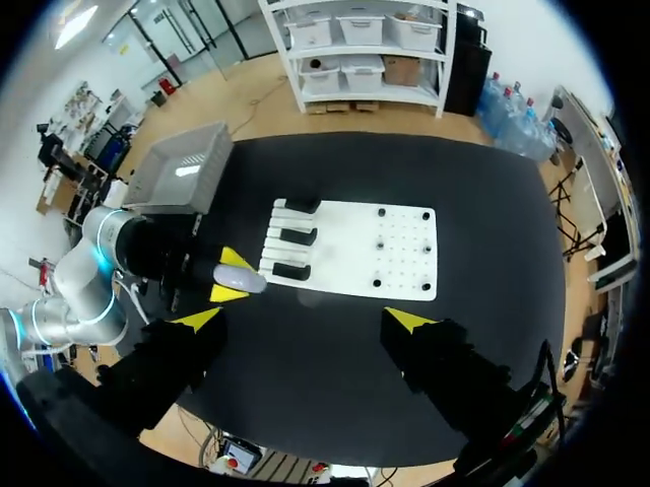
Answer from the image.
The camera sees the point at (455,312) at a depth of 11in.
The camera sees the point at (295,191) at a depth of 16in.
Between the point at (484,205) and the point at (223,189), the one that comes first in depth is the point at (484,205).
